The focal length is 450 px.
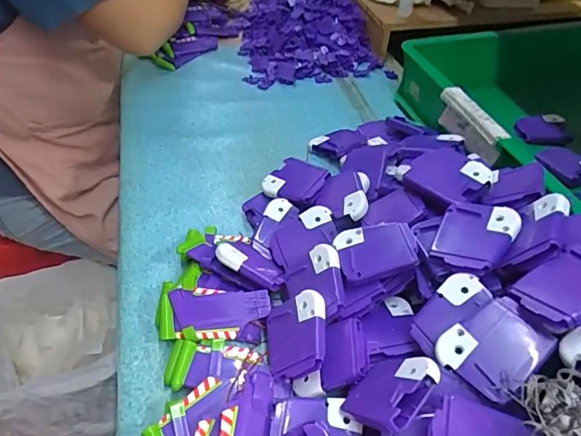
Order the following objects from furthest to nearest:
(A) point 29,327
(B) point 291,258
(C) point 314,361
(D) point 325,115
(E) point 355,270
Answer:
(A) point 29,327 → (D) point 325,115 → (B) point 291,258 → (E) point 355,270 → (C) point 314,361

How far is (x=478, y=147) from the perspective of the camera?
476 mm

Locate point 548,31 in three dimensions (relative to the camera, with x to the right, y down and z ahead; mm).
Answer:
(344, -249, 627)

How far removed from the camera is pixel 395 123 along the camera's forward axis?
554mm

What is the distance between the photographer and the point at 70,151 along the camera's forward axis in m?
0.678

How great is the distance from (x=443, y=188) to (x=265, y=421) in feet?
0.751

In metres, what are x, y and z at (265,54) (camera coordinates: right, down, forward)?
(-0.039, -0.246, 0.677)

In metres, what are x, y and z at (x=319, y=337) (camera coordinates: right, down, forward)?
(0.021, 0.087, 0.324)

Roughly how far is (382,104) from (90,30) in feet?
1.372

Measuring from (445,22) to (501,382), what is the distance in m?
0.580

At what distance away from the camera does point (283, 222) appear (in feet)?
1.387

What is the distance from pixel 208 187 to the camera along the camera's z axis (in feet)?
1.643

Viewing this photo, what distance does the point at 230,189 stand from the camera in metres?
0.498

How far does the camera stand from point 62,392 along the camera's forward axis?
2.127 ft

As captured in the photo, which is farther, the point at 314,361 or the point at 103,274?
the point at 103,274

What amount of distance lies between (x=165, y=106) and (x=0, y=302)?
54.2cm

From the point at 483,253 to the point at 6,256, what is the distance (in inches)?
32.21

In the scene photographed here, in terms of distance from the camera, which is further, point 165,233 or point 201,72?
point 201,72

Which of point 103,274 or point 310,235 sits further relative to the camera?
point 103,274

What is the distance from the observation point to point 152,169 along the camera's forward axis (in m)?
0.518

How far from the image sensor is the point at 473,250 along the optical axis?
1.076 ft

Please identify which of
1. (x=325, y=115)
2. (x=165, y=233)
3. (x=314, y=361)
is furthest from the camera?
(x=325, y=115)

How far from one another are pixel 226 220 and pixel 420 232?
200 mm
